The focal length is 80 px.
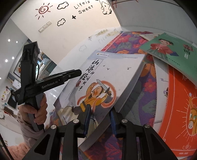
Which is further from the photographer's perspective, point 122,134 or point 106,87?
point 106,87

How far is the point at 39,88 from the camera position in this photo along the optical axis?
0.381 ft

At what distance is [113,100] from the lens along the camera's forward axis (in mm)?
111

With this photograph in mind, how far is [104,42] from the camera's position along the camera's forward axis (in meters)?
0.282

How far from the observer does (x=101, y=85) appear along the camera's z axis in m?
0.138

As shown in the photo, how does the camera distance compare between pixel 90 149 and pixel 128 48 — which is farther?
pixel 128 48

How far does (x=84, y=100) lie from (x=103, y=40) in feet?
0.966

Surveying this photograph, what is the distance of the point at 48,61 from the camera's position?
1.177 m

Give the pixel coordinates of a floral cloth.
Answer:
(145, 92)

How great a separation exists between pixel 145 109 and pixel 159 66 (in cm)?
9.3

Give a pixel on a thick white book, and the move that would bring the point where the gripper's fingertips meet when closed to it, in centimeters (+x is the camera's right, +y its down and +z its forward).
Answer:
(110,74), offset (2.2, -6.2, 1.2)

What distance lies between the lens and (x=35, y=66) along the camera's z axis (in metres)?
0.116

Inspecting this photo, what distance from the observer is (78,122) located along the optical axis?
7.5cm

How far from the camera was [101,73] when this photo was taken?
0.523ft

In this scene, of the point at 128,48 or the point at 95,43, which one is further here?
the point at 95,43

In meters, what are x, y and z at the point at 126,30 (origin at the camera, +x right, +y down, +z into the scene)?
(0.131, -0.270, 0.269)

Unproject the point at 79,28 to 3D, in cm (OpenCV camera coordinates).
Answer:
(-36.5, -112.8, 110.0)

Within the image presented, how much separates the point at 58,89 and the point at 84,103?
186 millimetres

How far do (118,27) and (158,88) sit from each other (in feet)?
1.417

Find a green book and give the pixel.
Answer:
[172,51]
